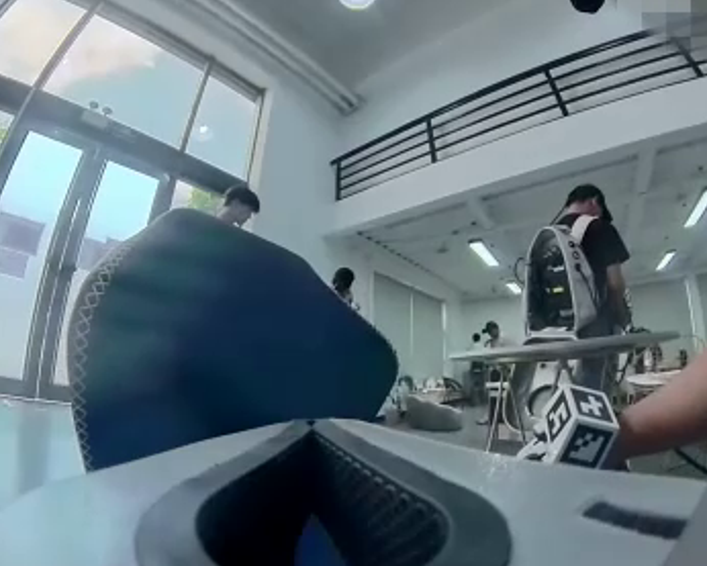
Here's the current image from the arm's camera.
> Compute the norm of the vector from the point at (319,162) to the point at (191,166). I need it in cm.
It comes to 192.9 cm.
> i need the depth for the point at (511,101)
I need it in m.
The camera is 3.022 m from the point at (511,101).
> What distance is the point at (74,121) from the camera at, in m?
About 1.962 m.
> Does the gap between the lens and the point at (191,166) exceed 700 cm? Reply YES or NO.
NO
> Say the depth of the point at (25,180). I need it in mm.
Somewhere near 1665 mm.
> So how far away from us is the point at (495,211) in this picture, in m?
Close to 3.869 m.
